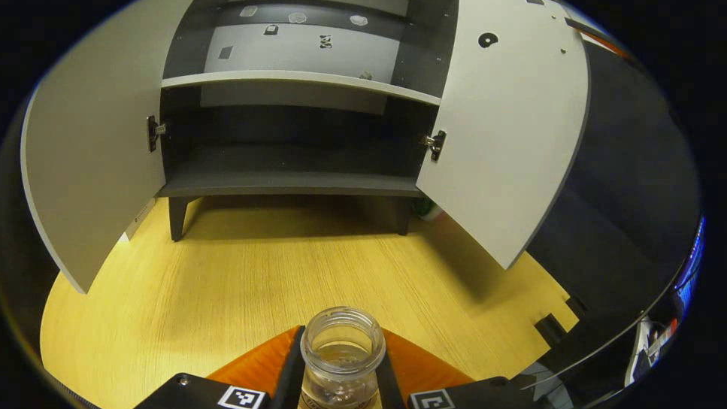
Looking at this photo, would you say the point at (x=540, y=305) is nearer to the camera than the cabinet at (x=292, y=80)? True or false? False.
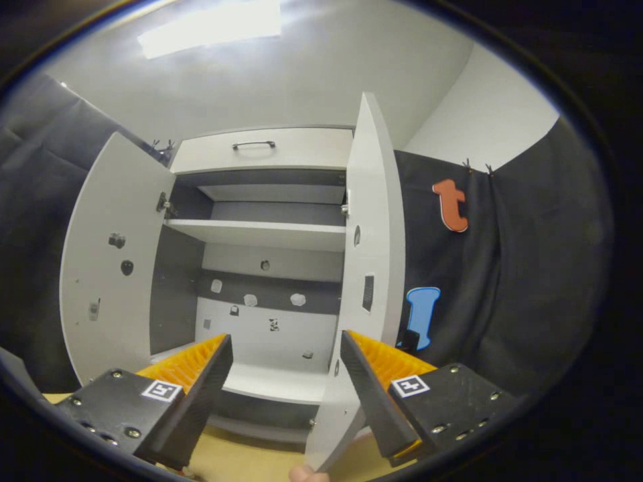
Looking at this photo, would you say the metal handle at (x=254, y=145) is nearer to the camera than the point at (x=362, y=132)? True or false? False.
